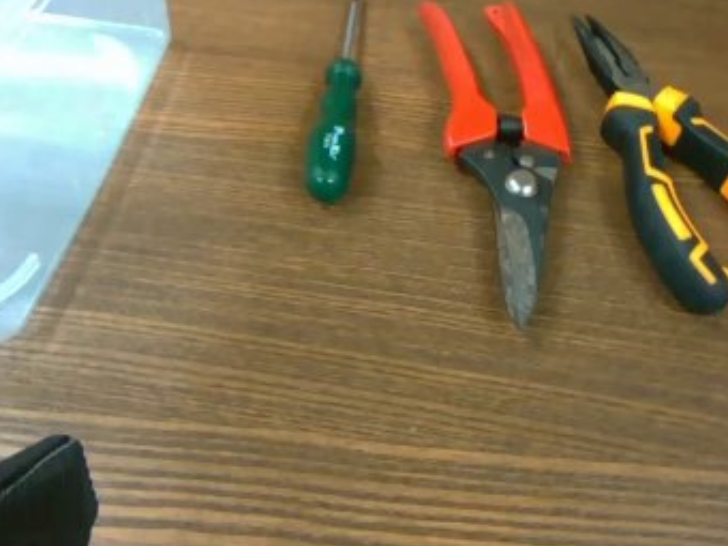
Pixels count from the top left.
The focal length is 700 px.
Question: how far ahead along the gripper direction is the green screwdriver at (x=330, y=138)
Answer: 180mm

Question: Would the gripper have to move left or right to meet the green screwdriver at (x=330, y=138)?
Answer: Left

